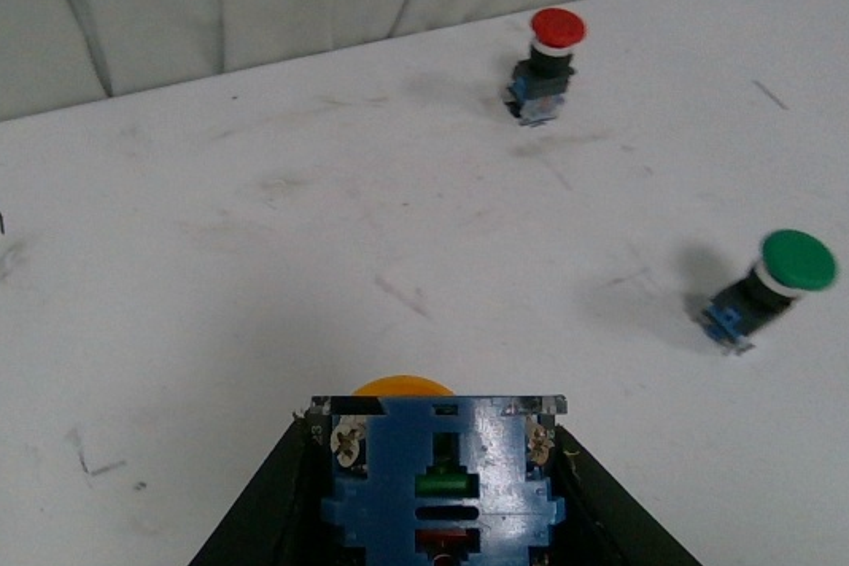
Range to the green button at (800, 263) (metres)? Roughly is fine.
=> 0.32 metres
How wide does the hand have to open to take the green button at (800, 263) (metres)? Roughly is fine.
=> 0.04 metres
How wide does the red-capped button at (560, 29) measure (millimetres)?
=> 36 millimetres
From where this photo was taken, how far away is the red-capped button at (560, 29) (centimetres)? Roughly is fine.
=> 43 centimetres
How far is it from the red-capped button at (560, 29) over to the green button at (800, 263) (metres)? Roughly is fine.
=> 0.21 metres
